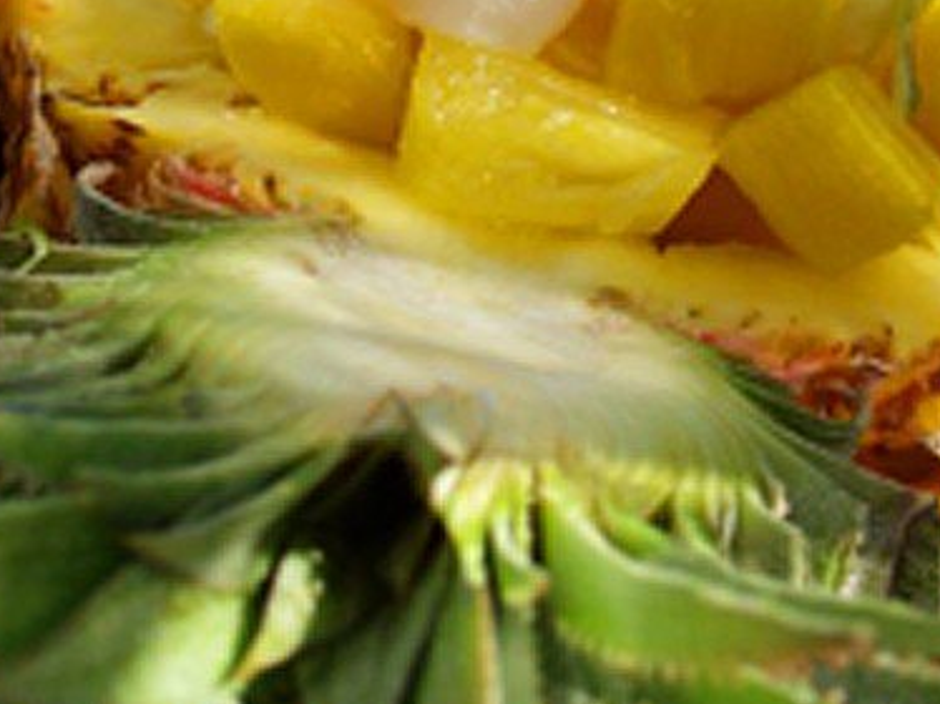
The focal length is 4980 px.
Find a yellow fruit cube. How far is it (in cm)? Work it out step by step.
Location: (544, 144)
Endpoints: (405, 114), (699, 182)
Size in the image = sqrt((699 - 405)^2 + (182 - 114)^2) = 302 px
Actual size ≈ 2.8 cm
Depth = focal length * actual size / size in the image = 4980 * 2.8 / 302 = 46.2 cm
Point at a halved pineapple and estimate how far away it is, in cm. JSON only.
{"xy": [584, 134], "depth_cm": 46.4}
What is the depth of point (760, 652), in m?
0.401
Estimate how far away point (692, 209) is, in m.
0.479
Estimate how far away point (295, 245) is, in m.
0.453
